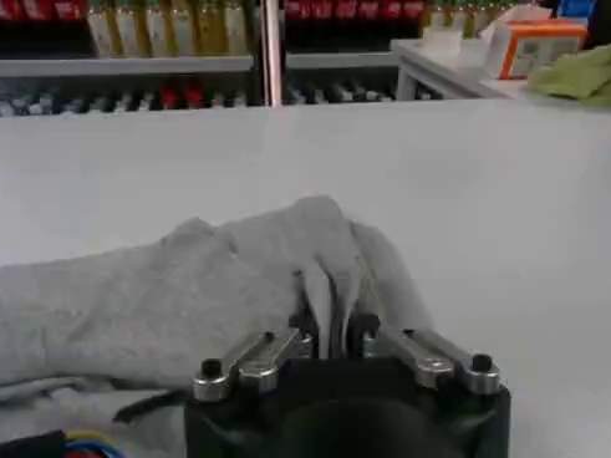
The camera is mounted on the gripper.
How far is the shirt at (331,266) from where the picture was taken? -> About 24.4 cm.
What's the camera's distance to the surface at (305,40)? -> About 125.3 cm.
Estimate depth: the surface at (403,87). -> About 114.7 cm.
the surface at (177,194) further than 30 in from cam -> No.
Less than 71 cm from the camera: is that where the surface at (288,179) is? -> Yes.
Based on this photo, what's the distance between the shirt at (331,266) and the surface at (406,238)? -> About 8.6 cm.
